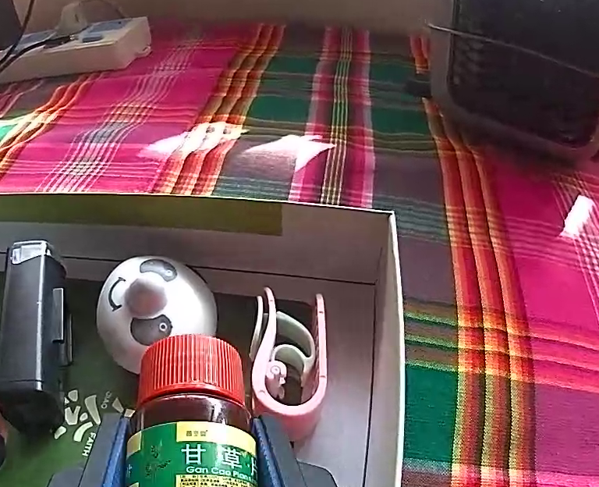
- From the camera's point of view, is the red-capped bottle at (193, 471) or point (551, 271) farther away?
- Point (551, 271).
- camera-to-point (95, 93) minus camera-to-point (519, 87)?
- 7.6 centimeters.
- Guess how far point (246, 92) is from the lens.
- 31.3 centimeters.
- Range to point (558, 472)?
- 12.9 centimeters.
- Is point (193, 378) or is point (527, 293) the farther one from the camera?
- Point (527, 293).
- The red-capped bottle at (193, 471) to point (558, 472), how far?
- 12.0 centimeters.
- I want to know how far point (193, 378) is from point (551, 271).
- 16.8 centimeters.
